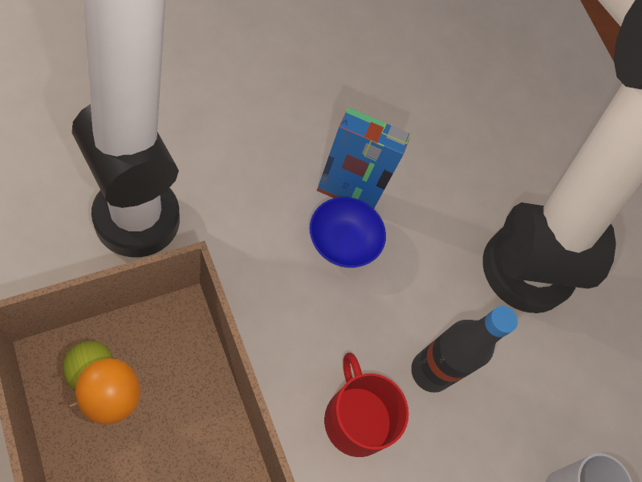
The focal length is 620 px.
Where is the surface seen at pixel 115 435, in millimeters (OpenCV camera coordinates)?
(-250, 237, 760)

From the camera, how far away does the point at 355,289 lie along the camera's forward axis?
904 mm

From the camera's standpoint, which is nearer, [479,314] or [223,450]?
[223,450]

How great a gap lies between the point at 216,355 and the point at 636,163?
0.569 m

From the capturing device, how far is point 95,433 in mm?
757

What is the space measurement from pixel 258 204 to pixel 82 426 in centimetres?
38.6

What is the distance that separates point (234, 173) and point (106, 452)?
43.0cm

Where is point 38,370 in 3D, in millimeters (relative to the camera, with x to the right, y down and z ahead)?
(-352, 161, 775)

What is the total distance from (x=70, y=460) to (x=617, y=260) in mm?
856

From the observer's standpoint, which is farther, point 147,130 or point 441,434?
point 441,434

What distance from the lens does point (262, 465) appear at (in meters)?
0.775

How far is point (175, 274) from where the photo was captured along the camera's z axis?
79.9 centimetres

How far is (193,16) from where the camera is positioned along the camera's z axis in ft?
3.505

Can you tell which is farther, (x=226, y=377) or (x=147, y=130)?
(x=226, y=377)

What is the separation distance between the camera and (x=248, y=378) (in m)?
0.703

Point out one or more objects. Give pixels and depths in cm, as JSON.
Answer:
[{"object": "bowl", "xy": [347, 232], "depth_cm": 93.8}, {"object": "bottle", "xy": [461, 349], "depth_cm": 72.5}, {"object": "mug", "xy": [365, 412], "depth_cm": 82.6}, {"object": "box", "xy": [362, 158], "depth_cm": 85.3}]

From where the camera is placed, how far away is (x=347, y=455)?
0.802 metres

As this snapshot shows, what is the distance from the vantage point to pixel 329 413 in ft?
2.578
